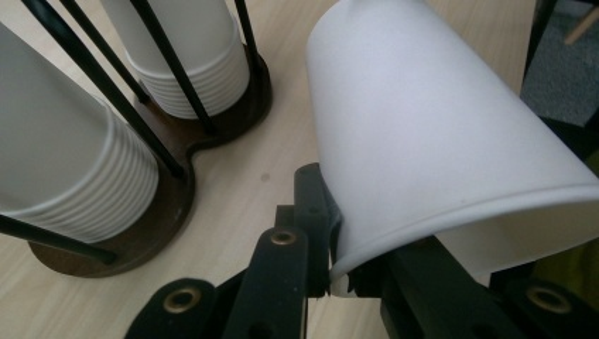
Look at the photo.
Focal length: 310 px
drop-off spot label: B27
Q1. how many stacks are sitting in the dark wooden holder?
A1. there are two stacks in view.

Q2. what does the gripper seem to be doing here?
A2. it seems to be handling a white object by its rim, near a holder on the table.

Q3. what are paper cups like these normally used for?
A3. they're normally used for serving drinks.

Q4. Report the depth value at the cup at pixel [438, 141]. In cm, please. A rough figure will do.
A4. About 7 cm from the camera.

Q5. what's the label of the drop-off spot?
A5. the drop-off spot is labelled B27.

